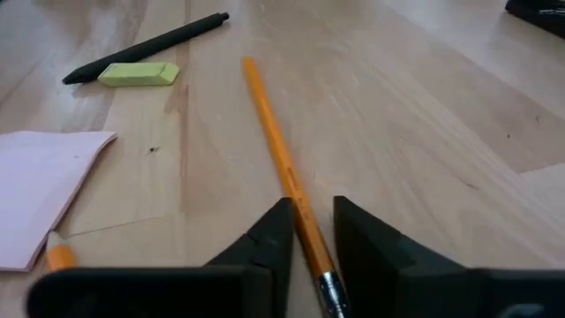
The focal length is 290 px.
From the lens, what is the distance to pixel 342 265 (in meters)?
0.092

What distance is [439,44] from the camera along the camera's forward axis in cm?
20.1

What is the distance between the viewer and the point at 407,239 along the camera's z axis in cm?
7.1

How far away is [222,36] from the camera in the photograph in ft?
0.738

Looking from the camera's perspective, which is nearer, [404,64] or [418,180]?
[418,180]

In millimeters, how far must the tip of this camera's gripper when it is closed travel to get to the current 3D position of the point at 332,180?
18

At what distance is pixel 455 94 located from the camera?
16.1 cm

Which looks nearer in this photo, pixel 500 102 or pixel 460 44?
pixel 500 102

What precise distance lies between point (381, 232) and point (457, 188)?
0.063 meters

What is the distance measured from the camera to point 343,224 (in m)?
0.089

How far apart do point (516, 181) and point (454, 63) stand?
9.8 centimetres

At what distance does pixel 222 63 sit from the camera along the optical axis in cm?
19.6

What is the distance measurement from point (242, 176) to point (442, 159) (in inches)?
3.56

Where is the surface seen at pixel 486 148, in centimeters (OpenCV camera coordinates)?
(9.4, -0.5, 13.2)

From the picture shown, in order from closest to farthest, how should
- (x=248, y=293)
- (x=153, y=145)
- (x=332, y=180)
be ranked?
(x=248, y=293) < (x=332, y=180) < (x=153, y=145)

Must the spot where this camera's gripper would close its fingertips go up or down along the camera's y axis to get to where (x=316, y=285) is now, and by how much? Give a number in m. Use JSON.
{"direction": "down", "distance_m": 0.022}

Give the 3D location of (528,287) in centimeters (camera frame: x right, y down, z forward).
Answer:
(3.0, 1.6, 3.5)

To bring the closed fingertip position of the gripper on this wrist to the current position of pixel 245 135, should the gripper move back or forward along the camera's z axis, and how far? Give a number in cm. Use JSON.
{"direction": "forward", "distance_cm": 3.6}

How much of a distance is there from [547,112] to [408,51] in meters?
0.087

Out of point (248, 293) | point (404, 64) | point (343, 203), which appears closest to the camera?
point (248, 293)

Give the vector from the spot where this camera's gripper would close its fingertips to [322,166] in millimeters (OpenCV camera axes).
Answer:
(7, -16, 17)

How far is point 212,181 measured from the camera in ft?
0.412

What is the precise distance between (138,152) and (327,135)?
9.4 centimetres

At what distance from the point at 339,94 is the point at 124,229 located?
0.125 metres

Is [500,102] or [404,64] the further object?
[404,64]

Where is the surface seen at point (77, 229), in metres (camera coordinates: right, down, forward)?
(-0.081, 0.027, 0.111)

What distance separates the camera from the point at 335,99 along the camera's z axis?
16.0cm
